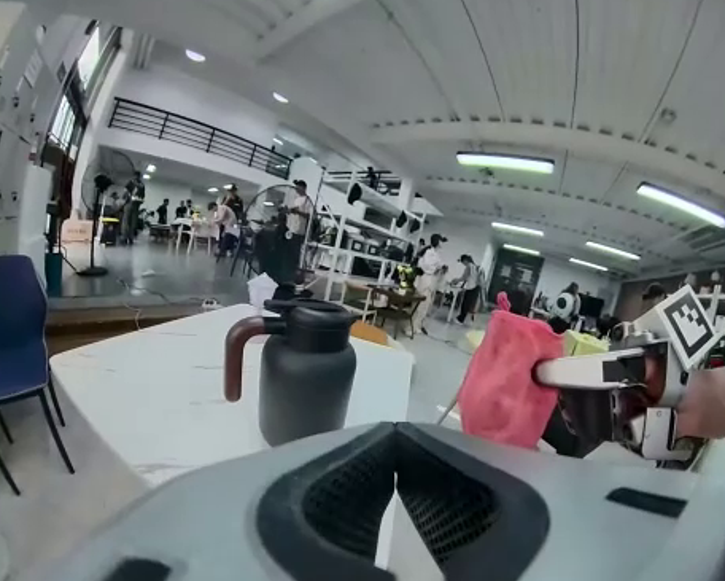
(1) What distance separates the surface at x=210, y=460 from the camera? Use centimeters. Just the number.
Solution: 25.8
(2) What depth would a depth sensor at the camera report for the kettle near x=302, y=376? Use centimeters. Just the number.
Solution: 27.8
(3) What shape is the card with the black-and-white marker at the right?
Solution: Square
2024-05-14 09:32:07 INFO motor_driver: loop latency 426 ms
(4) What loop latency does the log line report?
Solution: The log line reports a loop latency of 426 ms.
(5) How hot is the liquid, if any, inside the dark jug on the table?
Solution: The photo can't show the temperature of anything inside the jug.
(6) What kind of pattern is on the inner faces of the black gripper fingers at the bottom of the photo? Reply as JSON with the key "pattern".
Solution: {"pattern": "grid"}
